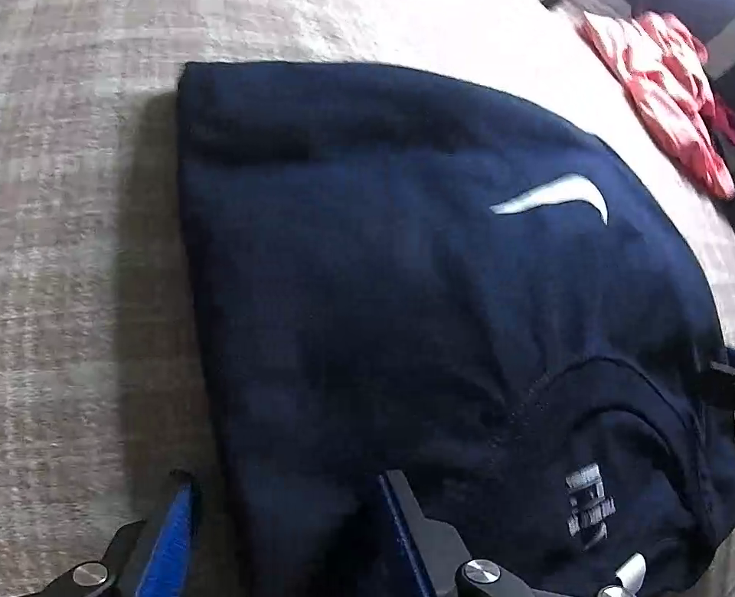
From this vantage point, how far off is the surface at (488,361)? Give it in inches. 6.1 in.
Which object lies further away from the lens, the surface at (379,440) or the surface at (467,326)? The surface at (467,326).
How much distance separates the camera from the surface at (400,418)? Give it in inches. 5.5 in.
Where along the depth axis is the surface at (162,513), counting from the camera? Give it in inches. 3.5 in.
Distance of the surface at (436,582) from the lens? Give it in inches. 2.9 in.
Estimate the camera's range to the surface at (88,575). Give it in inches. 2.5 in.
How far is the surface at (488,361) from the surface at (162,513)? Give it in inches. 4.4 in.
